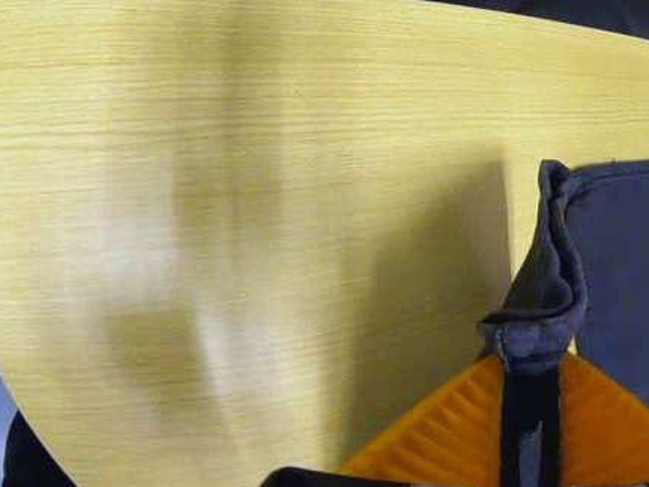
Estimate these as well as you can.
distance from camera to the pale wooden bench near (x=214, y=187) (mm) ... 228
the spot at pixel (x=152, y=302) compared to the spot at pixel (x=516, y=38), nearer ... spot at pixel (x=152, y=302)
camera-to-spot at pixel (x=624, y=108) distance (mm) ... 319
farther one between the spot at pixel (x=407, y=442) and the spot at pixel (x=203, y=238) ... spot at pixel (x=203, y=238)
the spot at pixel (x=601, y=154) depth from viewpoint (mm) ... 311
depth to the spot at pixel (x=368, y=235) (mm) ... 255
